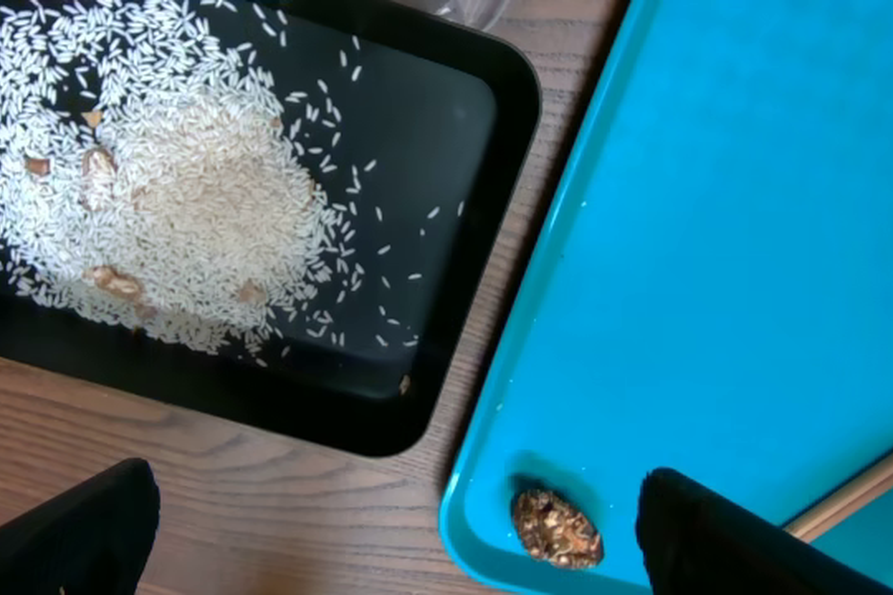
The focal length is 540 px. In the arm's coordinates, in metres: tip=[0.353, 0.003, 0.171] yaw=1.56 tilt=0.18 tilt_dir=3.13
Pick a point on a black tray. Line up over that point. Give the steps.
Black tray: at (448, 75)
Going straight down, the gripper lands at: (398, 271)
Offset right in the image ≈ 0.021 m
Offset up in the image ≈ 0.089 m
Image right, in the arm's axes = (cos(yaw), sin(yaw)) = (cos(1.56), sin(1.56)) = (0.011, 1.000)
Image up, in the arm's axes = (-sin(yaw), cos(yaw)) = (-1.000, 0.011)
Move = offset right * image right + offset up * image up = 0.021 * (0.011, 1.000) + 0.089 * (-1.000, 0.011) = (-0.089, 0.022) m
Goal = tip + move = (0.353, 0.003) + (-0.089, 0.022) = (0.264, 0.025) m
Distance to move = sqrt((-0.089)^2 + 0.022^2) = 0.092 m
Lined up before the move (within 0.02 m)? 0.092 >= 0.02, so no
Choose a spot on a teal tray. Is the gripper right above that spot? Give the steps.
Teal tray: at (713, 354)
Going straight down, the gripper lands at: (398, 271)
Offset right in the image ≈ 0.161 m
Offset up in the image ≈ -0.042 m
Image right, in the arm's axes = (cos(yaw), sin(yaw)) = (cos(1.56), sin(1.56)) = (0.011, 1.000)
Image up, in the arm's axes = (-sin(yaw), cos(yaw)) = (-1.000, 0.011)
Move = offset right * image right + offset up * image up = 0.161 * (0.011, 1.000) + (-0.042) * (-1.000, 0.011) = (0.044, 0.161) m
Goal = tip + move = (0.353, 0.003) + (0.044, 0.161) = (0.397, 0.164) m
Distance to move = sqrt(0.044^2 + 0.161^2) = 0.167 m
Lined up (within 0.02 m)? 0.167 >= 0.02, so no
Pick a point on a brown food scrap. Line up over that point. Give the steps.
Brown food scrap: at (558, 534)
Going straight down, the gripper lands at: (398, 271)
Offset right in the image ≈ 0.082 m
Offset up in the image ≈ -0.133 m
Image right, in the arm's axes = (cos(yaw), sin(yaw)) = (cos(1.56), sin(1.56)) = (0.011, 1.000)
Image up, in the arm's axes = (-sin(yaw), cos(yaw)) = (-1.000, 0.011)
Move = offset right * image right + offset up * image up = 0.082 * (0.011, 1.000) + (-0.133) * (-1.000, 0.011) = (0.134, 0.081) m
Goal = tip + move = (0.353, 0.003) + (0.134, 0.081) = (0.487, 0.084) m
Distance to move = sqrt(0.134^2 + 0.081^2) = 0.157 m
Lined up before the move (within 0.02 m)? 0.157 >= 0.02, so no
